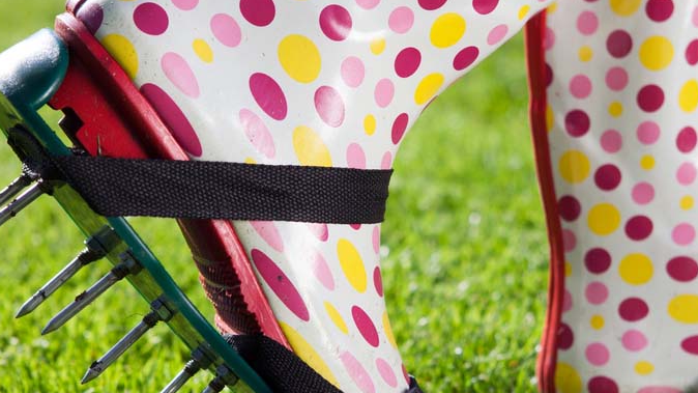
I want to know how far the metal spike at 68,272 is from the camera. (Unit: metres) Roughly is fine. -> 0.78 metres
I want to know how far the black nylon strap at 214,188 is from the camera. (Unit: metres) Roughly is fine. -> 0.76 metres
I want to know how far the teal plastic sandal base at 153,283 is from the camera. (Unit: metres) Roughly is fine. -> 0.76 metres
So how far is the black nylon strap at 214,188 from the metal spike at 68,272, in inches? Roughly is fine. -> 3 inches
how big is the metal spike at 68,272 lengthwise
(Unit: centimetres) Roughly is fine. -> 5 centimetres
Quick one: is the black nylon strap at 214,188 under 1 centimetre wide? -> No
